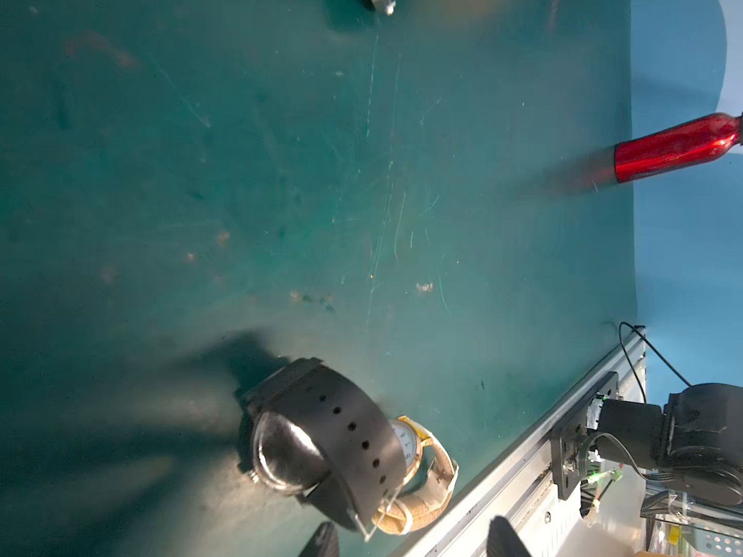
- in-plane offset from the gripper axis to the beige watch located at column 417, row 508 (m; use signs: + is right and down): (0.001, 0.068)
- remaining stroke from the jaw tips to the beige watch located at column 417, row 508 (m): 0.051
